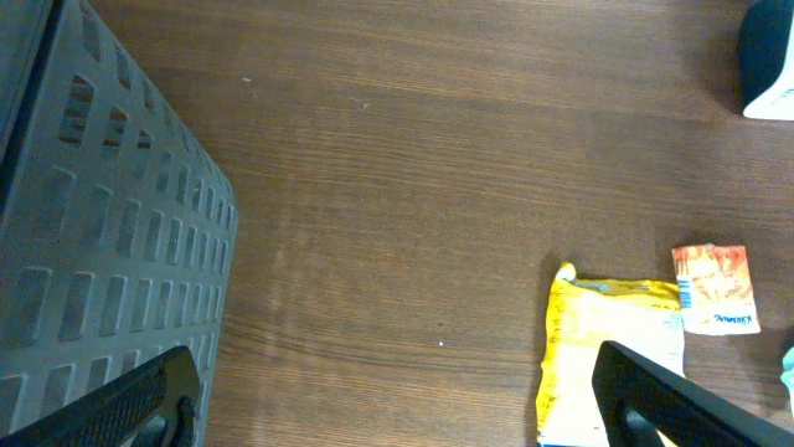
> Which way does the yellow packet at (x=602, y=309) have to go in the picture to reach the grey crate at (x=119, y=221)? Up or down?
up
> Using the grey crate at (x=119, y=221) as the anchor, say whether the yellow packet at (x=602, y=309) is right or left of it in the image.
right
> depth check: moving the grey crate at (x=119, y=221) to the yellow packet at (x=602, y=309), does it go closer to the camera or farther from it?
farther
